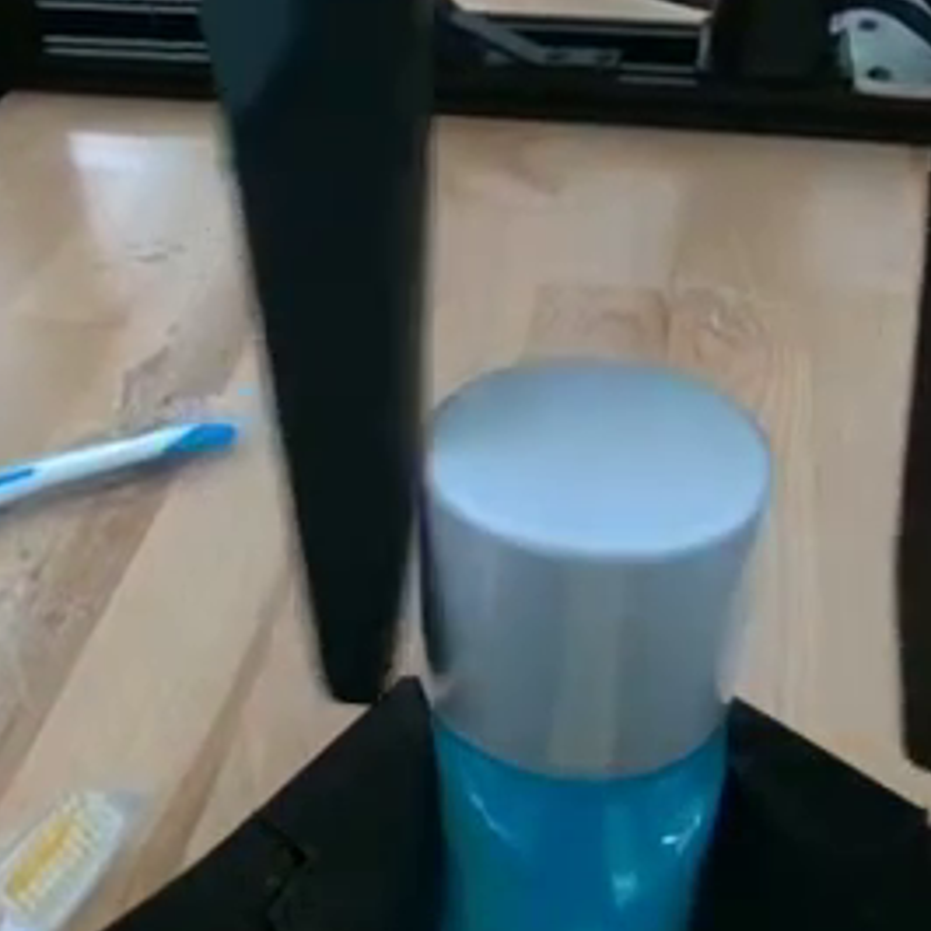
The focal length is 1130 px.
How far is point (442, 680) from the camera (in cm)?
8.1
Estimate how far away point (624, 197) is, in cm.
45.3
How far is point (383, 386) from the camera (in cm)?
7.4
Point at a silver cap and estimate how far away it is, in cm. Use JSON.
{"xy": [593, 456], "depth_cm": 7.4}
